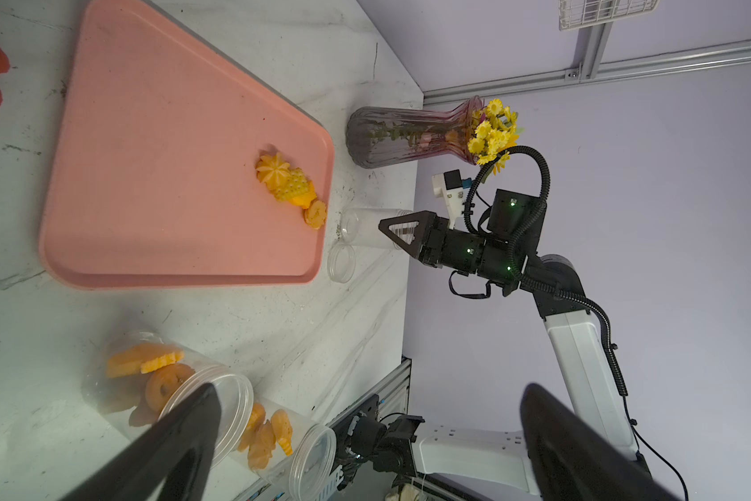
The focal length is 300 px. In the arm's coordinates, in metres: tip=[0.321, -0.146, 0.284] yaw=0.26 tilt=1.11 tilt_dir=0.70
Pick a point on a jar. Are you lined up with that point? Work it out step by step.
Jar: pixel (133, 398)
Spot straight below the gripper: (62, 290)
Error right in the picture ≈ 0.018 m
Error up in the picture ≈ -0.072 m
Picture right, in the arm's axes = (cos(yaw), sin(yaw)) = (cos(0.26), sin(0.26)) = (0.966, 0.257)
Picture up, in the arm's axes = (-sin(yaw), cos(yaw)) = (-0.257, 0.966)
Move = error right * picture right + error up * picture up = 0.018 * (0.966, 0.257) + (-0.072) * (-0.257, 0.966) = (0.036, -0.065) m
New position = tip + move = (0.321, -0.146) + (0.036, -0.065) = (0.357, -0.211) m
Length of the move = sqrt(0.036^2 + (-0.065)^2) = 0.074 m
Lined up (within 0.02 m)? 0.074 >= 0.02, so no
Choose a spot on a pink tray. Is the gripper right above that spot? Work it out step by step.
Pink tray: pixel (160, 213)
Spot straight below the gripper: (62, 290)
Error right in the picture ≈ 0.068 m
Error up in the picture ≈ 0.052 m
Picture right, in the arm's axes = (cos(yaw), sin(yaw)) = (cos(0.26), sin(0.26)) = (0.966, 0.257)
Picture up, in the arm's axes = (-sin(yaw), cos(yaw)) = (-0.257, 0.966)
Move = error right * picture right + error up * picture up = 0.068 * (0.966, 0.257) + 0.052 * (-0.257, 0.966) = (0.052, 0.068) m
New position = tip + move = (0.321, -0.146) + (0.052, 0.068) = (0.373, -0.078) m
Length of the move = sqrt(0.052^2 + 0.068^2) = 0.086 m
Lined up (within 0.02 m)? 0.086 >= 0.02, so no
